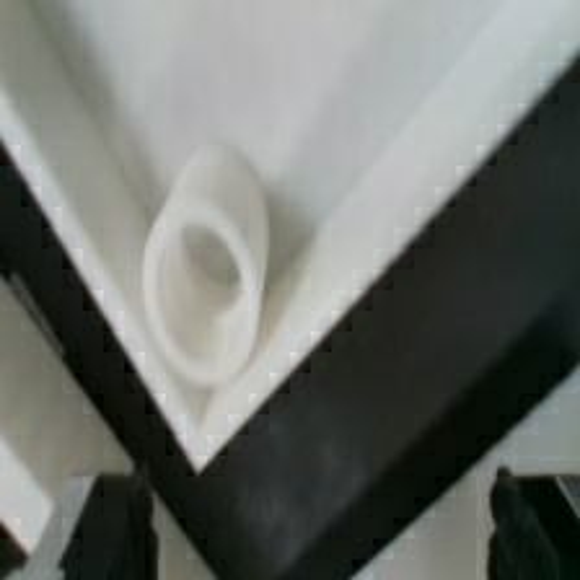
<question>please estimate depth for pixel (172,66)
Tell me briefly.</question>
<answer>Along the camera's viewing axis, pixel (172,66) is 12.1 cm out.</answer>
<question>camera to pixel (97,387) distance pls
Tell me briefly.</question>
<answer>In camera coordinates, pixel (97,387) has a depth of 15.9 cm.</answer>
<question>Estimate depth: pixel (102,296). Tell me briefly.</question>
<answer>The picture puts pixel (102,296) at a depth of 11.5 cm.</answer>
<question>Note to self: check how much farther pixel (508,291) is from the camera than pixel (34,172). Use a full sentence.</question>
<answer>With pixel (34,172) set to zero depth, pixel (508,291) sits at 2.8 cm.</answer>
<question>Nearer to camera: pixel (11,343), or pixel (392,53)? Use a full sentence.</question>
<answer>Between pixel (11,343) and pixel (392,53), the lens is nearest to pixel (392,53).</answer>
